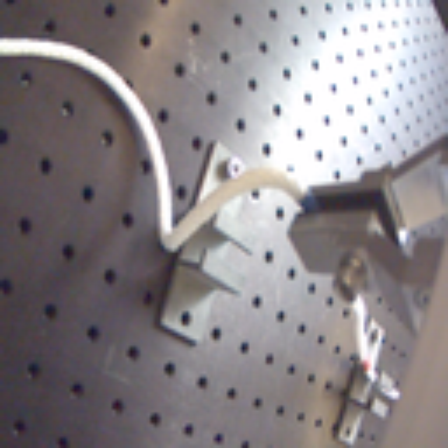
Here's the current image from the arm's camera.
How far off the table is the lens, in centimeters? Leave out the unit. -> 18.4
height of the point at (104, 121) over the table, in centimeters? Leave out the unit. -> 0.0
